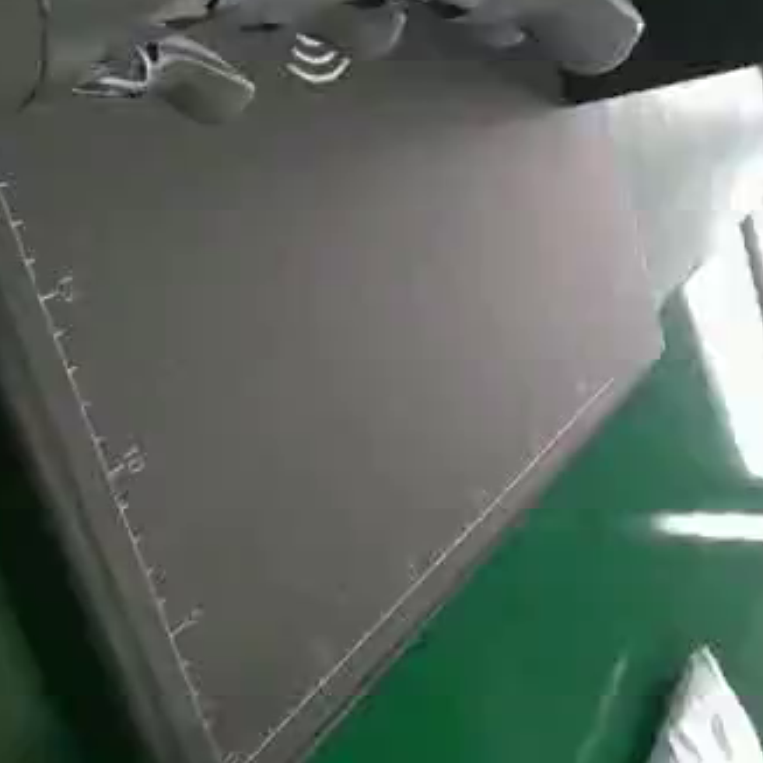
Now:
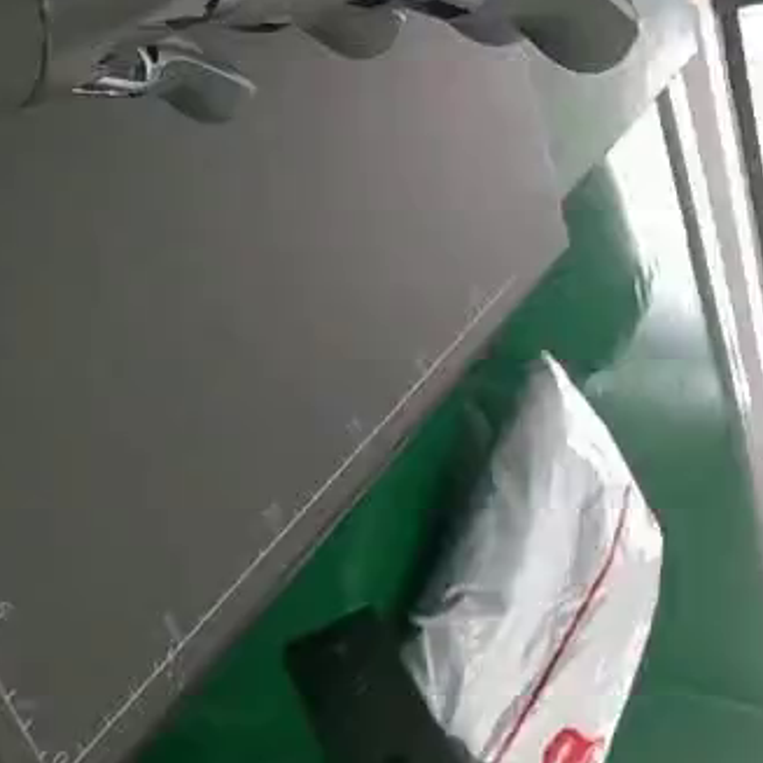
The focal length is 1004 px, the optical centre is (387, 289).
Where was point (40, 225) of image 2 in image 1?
[234, 292]
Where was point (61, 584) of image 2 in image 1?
[237, 600]
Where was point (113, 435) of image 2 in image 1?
[281, 475]
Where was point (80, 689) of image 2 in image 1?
[247, 697]
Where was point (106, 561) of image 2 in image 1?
[271, 585]
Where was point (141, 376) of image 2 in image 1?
[305, 428]
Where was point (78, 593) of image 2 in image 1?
[249, 611]
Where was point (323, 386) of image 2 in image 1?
[451, 453]
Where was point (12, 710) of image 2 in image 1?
[194, 706]
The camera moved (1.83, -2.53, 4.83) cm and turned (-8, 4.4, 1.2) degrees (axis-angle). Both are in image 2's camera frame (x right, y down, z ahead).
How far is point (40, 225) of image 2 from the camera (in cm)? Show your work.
Same point in image 1: (234, 292)
Lens distortion: small
Corrected for the turn = (234, 292) rotated by (8, -4.4, -1.2) degrees = (151, 154)
Shift in x = 151 - 40 = 111 px
Pixels from centre = 151 - 387 = -236 px
Depth = (focal length · move right - pixels from centre · move ahead) / shift = (1004 · 1.83 - (-236) · 4.83) / 111 = (1837.32 - (-1139.88)) / 111 = 2977.2 / 111 = 26.8 cm
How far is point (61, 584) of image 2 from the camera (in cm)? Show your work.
Same point in image 1: (237, 600)
Lens distortion: small
Corrected for the turn = (237, 600) rotated by (8, -4.4, -1.2) degrees = (168, 459)
Shift in y = 459 - 584 = -125 px
Pixels from centre = 459 - 289 = 170 px
Depth = (focal length · move down - pixels from centre · move ahead) / shift = (1004 · (-2.53) - 170 · 4.83) / (-125) = (-2540.12 - 821.1) / (-125) = -3361.22 / (-125) = 26.9 cm
